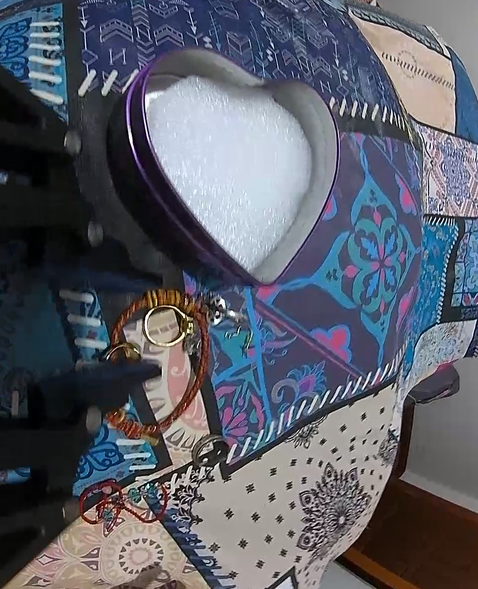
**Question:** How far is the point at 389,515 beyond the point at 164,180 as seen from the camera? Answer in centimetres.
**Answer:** 129.0 centimetres

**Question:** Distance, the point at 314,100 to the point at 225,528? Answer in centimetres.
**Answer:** 24.7 centimetres

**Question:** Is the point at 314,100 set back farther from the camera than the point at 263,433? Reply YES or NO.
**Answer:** NO

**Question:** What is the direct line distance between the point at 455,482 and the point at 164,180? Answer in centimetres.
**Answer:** 228.0 centimetres

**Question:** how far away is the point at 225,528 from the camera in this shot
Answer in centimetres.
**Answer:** 15.1 centimetres

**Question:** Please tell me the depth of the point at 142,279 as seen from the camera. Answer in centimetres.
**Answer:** 10.5 centimetres

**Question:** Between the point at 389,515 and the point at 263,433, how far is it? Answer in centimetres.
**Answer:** 200.2 centimetres

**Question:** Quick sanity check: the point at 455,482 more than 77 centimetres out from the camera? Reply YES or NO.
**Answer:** YES

